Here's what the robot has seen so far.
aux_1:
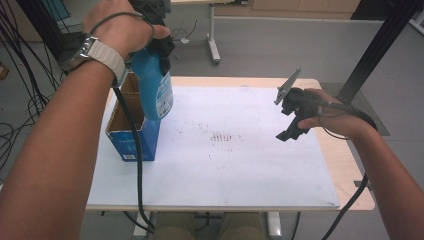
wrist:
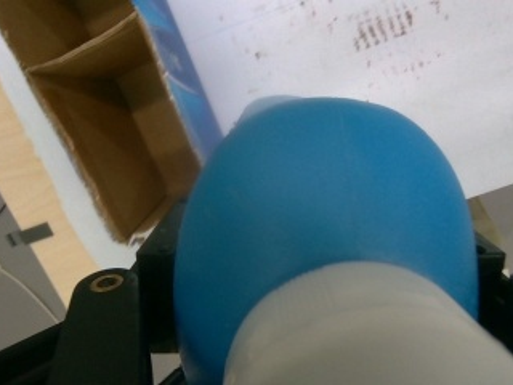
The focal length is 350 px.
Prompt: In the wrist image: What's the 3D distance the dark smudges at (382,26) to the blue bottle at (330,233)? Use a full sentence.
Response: The distance from the dark smudges at (382,26) to the blue bottle at (330,233) is 412 mm.

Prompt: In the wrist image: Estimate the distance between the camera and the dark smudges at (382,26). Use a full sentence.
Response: From where the picture was taken, the dark smudges at (382,26) are about 400 mm away.

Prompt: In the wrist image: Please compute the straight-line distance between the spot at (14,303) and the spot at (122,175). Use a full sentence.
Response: Going straight from the spot at (14,303) to the spot at (122,175) covers 1238 mm.

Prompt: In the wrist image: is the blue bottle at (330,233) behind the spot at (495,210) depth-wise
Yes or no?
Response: no

